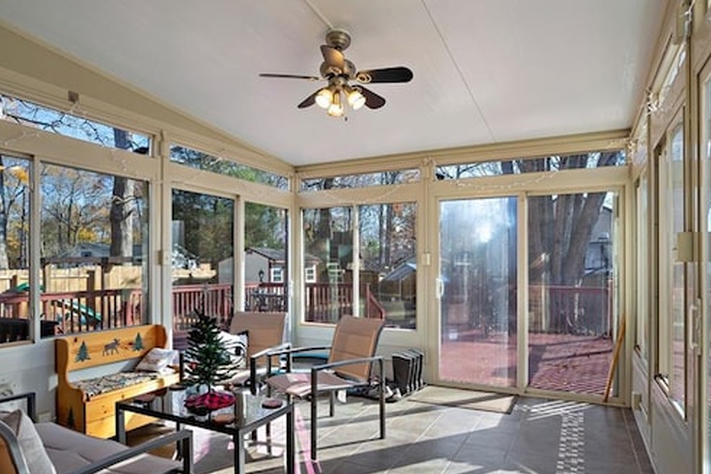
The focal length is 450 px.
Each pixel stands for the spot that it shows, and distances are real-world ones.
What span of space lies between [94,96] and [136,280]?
1.57 m

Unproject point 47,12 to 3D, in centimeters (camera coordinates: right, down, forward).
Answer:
(-200, -145, 307)

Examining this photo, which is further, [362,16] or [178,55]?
[178,55]

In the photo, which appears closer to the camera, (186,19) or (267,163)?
(186,19)

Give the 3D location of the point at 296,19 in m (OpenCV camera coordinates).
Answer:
(-0.37, -1.38, 2.95)

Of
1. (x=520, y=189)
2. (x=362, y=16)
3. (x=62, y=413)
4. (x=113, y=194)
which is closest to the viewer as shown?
(x=362, y=16)

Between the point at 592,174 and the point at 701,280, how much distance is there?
9.56 feet

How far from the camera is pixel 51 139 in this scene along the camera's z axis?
3.51m

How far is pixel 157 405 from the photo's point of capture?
2666 mm

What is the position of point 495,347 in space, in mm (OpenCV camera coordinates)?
(1553, 1219, 4820)

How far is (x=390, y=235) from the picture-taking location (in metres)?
5.46

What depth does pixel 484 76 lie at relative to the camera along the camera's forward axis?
3446 mm

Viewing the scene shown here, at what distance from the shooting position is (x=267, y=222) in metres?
5.67

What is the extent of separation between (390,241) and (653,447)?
10.9 ft

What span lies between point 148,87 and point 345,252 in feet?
9.27

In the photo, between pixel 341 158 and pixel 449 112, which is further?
pixel 341 158

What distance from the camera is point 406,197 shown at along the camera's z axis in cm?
532

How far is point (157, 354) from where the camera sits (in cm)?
396

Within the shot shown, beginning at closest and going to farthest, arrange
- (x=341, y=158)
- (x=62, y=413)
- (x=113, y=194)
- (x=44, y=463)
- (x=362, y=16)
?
(x=44, y=463), (x=362, y=16), (x=62, y=413), (x=113, y=194), (x=341, y=158)

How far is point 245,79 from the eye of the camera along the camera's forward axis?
149 inches

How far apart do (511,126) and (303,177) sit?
2.78m

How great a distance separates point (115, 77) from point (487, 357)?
446cm

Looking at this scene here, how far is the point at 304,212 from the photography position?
605cm
